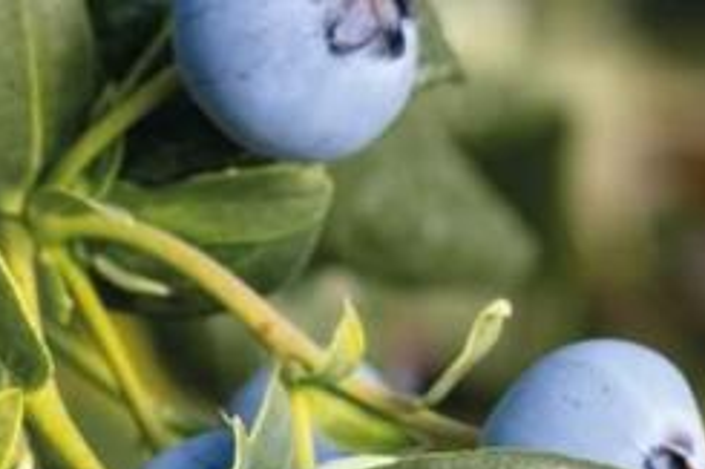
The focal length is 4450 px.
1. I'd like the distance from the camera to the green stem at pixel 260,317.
24.0 centimetres
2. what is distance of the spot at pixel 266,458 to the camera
23.3 centimetres
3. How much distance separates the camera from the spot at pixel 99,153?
25.7 centimetres
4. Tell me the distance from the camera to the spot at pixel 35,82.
25.0 centimetres
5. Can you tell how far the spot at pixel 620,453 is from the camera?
23.1 centimetres
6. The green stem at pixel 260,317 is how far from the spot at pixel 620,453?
2.2 centimetres
